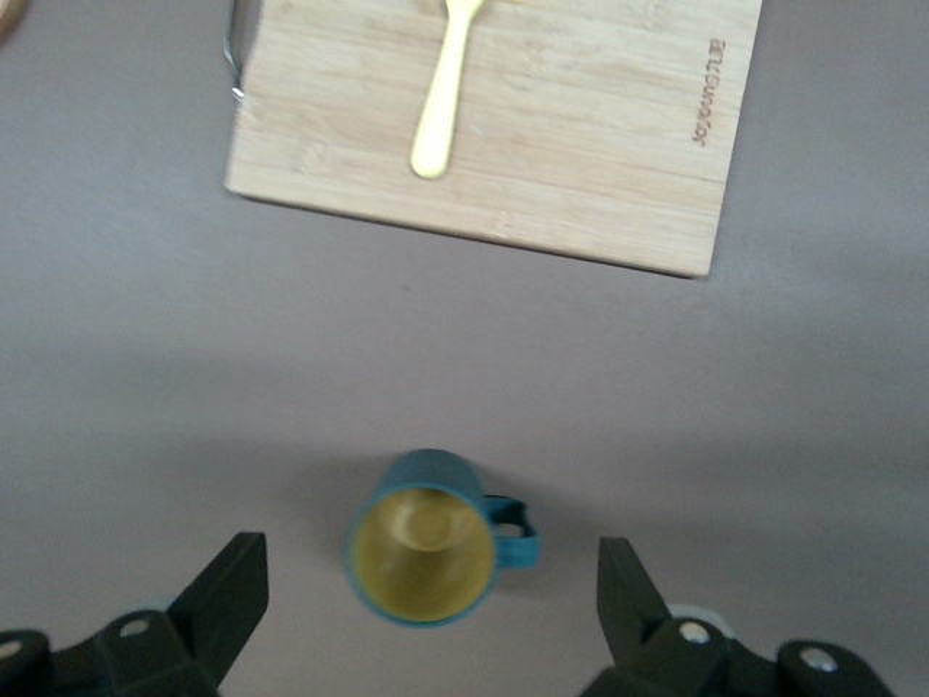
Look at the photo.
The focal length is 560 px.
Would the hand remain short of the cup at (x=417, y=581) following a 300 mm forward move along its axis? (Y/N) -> N
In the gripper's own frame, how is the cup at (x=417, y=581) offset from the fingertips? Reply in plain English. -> In the gripper's own frame, the offset from the fingertips to the cup at (x=417, y=581) is 0.021 m to the left, 0.091 m down and 0.169 m forward.
